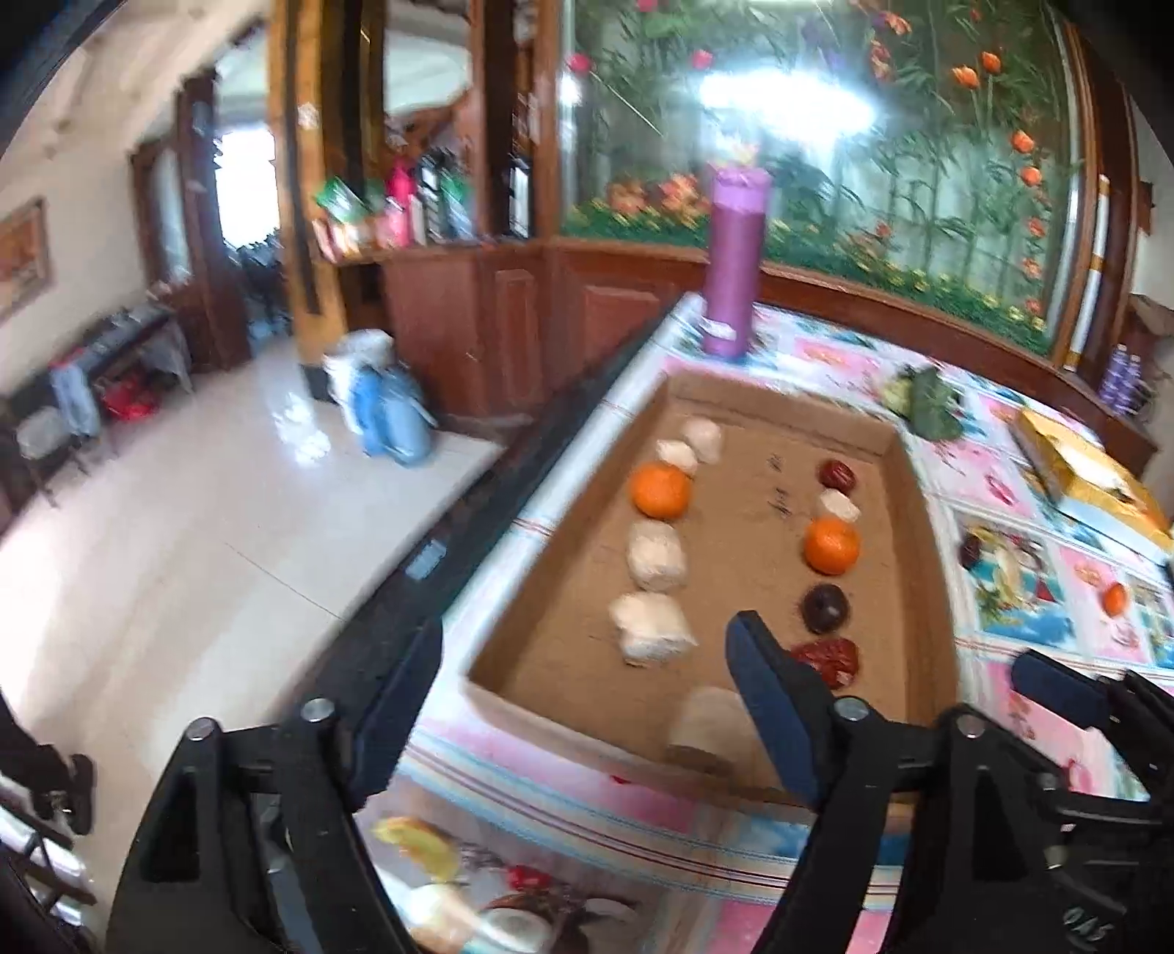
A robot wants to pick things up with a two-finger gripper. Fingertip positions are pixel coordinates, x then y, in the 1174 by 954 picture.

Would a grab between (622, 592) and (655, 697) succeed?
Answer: Yes

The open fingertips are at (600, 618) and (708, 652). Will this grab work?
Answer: Yes

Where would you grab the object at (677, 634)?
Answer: [[590, 647], [709, 636]]

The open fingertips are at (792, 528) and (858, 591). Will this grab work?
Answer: Yes

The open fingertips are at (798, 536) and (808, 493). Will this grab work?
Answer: No

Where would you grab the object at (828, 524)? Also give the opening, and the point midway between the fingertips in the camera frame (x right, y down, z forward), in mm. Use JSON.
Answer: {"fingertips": [[776, 550], [872, 565]], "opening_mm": 65, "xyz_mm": [142, 38, 237]}

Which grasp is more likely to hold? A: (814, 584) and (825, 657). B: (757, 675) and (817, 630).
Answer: A

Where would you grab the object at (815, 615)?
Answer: [[785, 594], [856, 641]]

